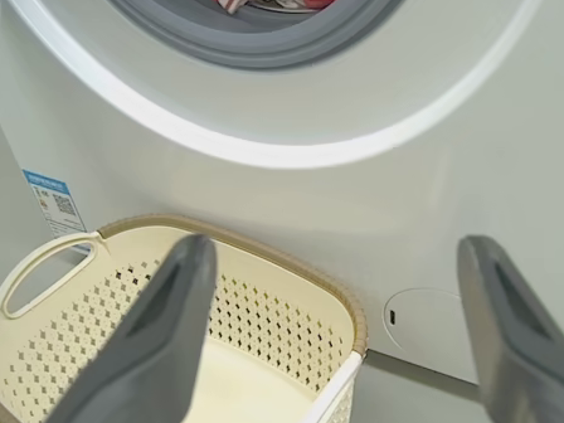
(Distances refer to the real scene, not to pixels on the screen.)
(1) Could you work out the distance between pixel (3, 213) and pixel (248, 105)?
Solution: 21.7 inches.
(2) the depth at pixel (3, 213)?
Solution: 35.4 inches.
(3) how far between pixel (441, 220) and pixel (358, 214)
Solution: 2.7 inches.
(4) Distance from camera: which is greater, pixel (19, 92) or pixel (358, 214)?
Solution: Pixel (19, 92).
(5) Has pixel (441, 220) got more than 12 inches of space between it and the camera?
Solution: Yes.
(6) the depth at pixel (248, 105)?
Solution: 19.9 inches.
